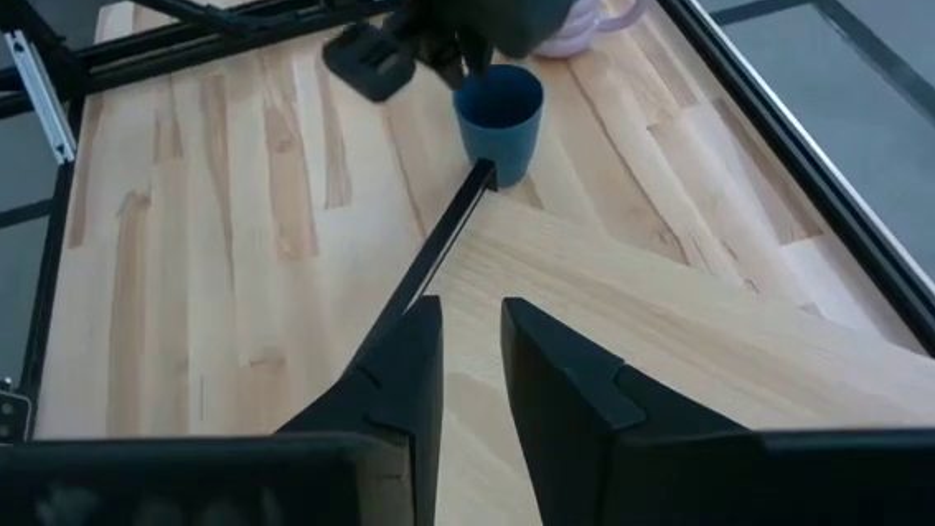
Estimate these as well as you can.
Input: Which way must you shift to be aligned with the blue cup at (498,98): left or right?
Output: right
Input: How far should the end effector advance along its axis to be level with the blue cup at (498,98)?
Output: approximately 40.8 centimetres
